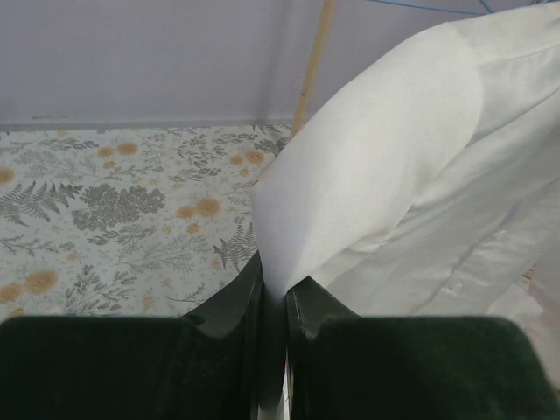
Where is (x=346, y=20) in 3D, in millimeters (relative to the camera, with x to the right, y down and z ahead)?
(133, -403, 700)

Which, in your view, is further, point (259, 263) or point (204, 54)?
point (204, 54)

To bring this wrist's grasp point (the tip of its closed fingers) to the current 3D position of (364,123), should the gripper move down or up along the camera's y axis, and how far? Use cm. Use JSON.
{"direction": "up", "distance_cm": 4.6}

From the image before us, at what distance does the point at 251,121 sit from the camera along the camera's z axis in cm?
81.7

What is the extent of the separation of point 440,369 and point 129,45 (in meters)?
0.74

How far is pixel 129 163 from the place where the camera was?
0.67 meters

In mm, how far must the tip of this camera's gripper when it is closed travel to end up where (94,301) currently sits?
448

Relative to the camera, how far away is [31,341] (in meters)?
0.03

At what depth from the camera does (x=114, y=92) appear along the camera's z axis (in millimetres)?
687

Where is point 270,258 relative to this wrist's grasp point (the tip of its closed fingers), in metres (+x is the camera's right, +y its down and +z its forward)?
(0.000, -0.005, -0.043)

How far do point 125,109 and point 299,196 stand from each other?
742 millimetres

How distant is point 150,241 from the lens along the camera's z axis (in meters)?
0.57

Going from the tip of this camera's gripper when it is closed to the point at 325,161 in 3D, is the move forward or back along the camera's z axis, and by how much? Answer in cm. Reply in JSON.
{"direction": "back", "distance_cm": 4.9}

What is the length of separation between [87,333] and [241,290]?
0.211ft

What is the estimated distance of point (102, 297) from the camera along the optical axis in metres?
0.50

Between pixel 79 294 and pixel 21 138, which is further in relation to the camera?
pixel 21 138

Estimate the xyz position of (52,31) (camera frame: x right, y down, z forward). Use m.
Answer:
(-0.392, -0.314, 0.574)

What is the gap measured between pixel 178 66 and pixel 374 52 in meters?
0.44

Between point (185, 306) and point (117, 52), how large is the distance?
0.48 meters

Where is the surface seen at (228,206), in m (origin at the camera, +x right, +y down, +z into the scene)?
(-0.101, -0.016, 0.643)

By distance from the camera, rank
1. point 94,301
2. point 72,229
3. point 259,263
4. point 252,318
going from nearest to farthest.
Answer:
point 252,318 → point 259,263 → point 94,301 → point 72,229

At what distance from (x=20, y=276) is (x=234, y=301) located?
0.55 m

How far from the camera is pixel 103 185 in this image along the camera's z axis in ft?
2.04

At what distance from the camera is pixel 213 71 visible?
2.333ft

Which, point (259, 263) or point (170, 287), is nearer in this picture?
point (259, 263)

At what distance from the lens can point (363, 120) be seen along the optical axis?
4.10 inches

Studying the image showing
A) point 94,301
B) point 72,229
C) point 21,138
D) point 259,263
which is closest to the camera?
point 259,263
